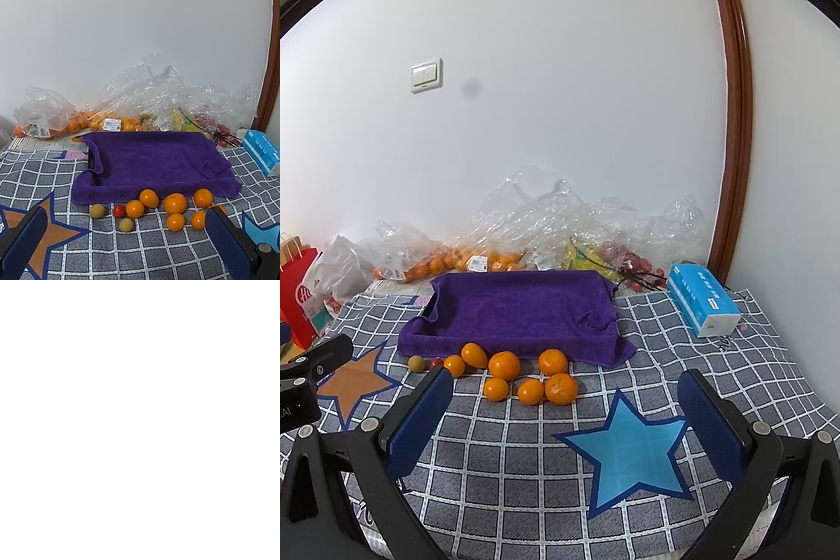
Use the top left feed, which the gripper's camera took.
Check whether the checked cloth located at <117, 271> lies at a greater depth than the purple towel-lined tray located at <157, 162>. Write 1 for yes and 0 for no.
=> 0
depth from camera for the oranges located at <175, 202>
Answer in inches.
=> 12.8 inches.
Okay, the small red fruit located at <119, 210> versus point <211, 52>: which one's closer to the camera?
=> The small red fruit located at <119, 210>.
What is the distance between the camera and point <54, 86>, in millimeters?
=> 566 millimeters.
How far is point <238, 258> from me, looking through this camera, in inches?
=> 2.5 inches.
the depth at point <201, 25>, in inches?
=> 21.1 inches.
